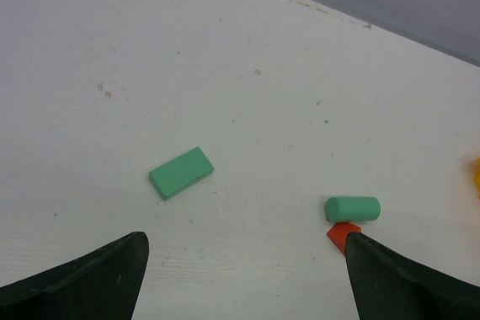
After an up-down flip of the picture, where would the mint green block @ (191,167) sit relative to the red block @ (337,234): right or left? Left
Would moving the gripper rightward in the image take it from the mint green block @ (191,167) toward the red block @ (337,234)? Yes
